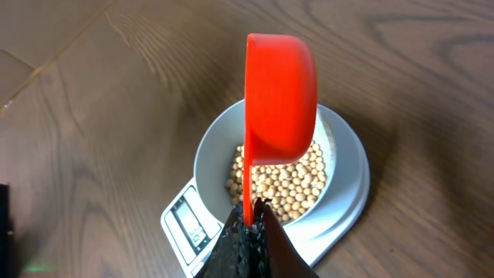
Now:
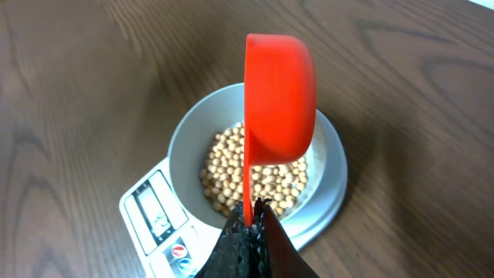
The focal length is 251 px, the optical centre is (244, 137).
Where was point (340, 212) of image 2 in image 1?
[367, 207]
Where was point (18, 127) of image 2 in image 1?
[75, 162]
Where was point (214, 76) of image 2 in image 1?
[232, 93]
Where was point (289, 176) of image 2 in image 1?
[307, 177]
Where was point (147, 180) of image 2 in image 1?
[182, 196]
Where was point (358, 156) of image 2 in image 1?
[380, 150]
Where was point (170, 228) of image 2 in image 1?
[206, 237]
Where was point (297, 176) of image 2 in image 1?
[316, 176]
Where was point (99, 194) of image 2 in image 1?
[144, 214]
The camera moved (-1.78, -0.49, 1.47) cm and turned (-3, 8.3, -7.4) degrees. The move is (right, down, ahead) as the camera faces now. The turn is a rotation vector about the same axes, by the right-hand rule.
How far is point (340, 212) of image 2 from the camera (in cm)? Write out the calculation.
Same point in image 1: (367, 207)
Lens distortion: small
Corrected for the turn = (367, 207) rotated by (3, -8.3, 7.4) degrees = (315, 202)
Parallax in x = 315 - 340 = -25 px
Pixels from centre = 315 - 244 = 71 px
Depth = (focal length * move right - pixels from centre * move ahead) / parallax = (251 * (-1.78) - 71 * 1.47) / (-25) = (-446.78 - 104.37) / (-25) = -551.15 / (-25) = 22.0 cm
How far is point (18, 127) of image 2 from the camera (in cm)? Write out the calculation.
Same point in image 1: (75, 162)
Lens distortion: small
Corrected for the turn = (75, 162) rotated by (3, -8.3, 7.4) degrees = (15, 124)
Parallax in x = 15 - 18 = -3 px, too small to triangulate
Depth by eye: about 39.1 cm
